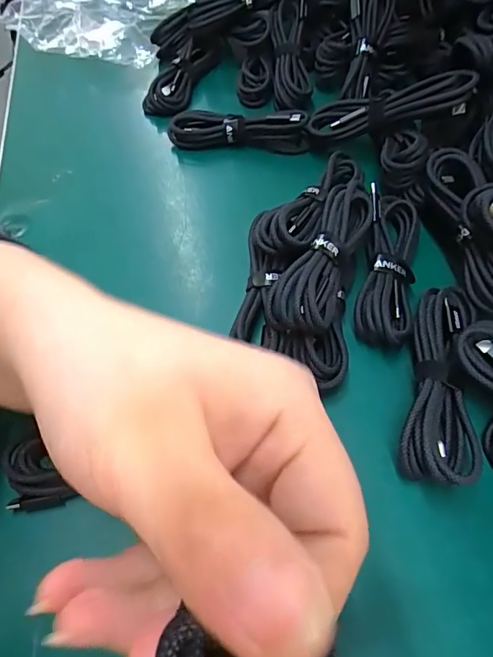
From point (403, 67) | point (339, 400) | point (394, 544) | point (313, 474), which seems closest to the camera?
point (313, 474)

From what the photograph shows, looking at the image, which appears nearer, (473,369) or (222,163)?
(473,369)

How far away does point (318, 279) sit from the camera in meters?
0.24

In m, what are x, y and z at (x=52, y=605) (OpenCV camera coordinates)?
(-0.044, 0.063, 0.097)

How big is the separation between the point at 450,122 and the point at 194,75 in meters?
0.23

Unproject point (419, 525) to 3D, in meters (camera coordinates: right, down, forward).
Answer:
(0.083, 0.095, 0.206)

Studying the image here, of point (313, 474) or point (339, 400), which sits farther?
point (339, 400)

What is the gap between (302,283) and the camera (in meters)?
0.23

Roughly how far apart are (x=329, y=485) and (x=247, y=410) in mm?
25

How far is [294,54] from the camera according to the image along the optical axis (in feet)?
1.22

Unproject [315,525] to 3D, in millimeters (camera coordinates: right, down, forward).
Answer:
(15, 43, 94)

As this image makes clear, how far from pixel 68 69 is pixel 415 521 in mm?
491

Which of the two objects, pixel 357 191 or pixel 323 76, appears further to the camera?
pixel 323 76

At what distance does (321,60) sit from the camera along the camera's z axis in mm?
377

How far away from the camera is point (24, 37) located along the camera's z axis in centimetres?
42.7

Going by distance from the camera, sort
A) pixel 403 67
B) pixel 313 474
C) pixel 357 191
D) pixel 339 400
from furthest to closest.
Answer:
pixel 403 67 > pixel 357 191 > pixel 339 400 > pixel 313 474

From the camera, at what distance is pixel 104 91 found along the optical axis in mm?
424

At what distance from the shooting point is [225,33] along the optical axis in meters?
0.40

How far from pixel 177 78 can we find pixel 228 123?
0.279 feet

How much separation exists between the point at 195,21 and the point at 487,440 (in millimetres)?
418

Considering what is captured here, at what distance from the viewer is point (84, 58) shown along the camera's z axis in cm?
42.0

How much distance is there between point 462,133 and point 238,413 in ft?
1.07

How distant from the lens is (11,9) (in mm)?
409
